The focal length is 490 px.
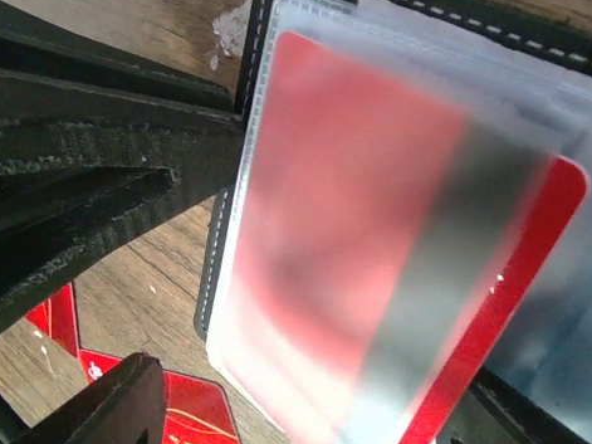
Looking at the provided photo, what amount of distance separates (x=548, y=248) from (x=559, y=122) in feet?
0.056

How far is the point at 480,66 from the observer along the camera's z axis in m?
0.070

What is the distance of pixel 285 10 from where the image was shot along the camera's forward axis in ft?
0.266

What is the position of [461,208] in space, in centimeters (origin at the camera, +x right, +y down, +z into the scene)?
(2.4, -0.2, 7.2)

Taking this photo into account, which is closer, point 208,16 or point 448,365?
point 448,365

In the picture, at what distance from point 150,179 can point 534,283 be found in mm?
72

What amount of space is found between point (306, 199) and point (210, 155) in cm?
2.1

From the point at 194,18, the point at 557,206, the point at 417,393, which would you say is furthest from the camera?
the point at 194,18

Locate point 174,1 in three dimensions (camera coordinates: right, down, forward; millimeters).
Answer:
(-28, -50, 109)

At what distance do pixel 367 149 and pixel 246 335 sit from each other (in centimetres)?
5.8

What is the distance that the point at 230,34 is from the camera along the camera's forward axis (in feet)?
0.338

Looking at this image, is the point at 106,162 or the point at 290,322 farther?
the point at 290,322

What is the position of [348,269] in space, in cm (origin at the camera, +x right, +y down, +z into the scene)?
(0.9, 0.8, 8.8)

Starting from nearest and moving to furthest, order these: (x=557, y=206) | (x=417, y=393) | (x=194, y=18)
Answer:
(x=557, y=206) < (x=417, y=393) < (x=194, y=18)

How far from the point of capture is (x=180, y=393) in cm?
16.7

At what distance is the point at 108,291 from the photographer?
171mm

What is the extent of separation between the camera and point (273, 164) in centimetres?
9.3

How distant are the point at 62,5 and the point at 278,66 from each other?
0.272ft

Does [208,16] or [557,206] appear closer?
[557,206]

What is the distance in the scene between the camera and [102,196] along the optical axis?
98 mm

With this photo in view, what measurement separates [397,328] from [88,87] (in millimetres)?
66

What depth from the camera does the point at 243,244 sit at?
107 millimetres

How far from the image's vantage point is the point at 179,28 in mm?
110
